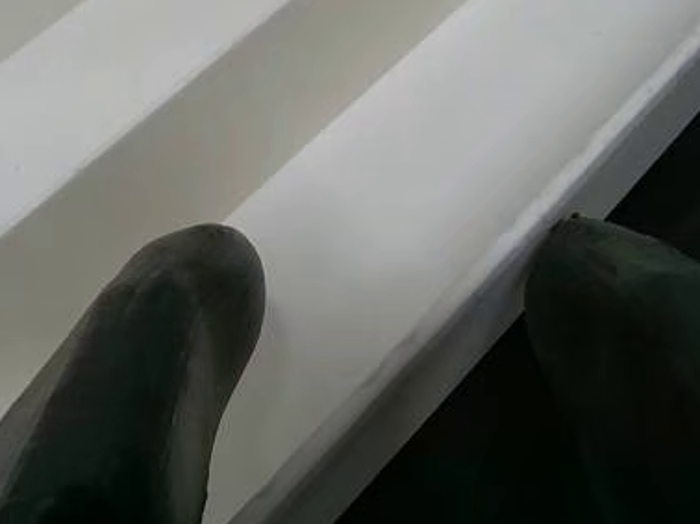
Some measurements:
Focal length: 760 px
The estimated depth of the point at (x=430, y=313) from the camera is 9 centimeters.
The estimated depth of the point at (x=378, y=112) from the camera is 14 centimeters.
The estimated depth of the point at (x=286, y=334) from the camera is 11 centimeters.
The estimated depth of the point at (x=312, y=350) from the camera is 11 centimeters.
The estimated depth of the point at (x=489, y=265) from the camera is 9 centimeters.
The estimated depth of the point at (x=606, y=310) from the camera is 8 centimeters.
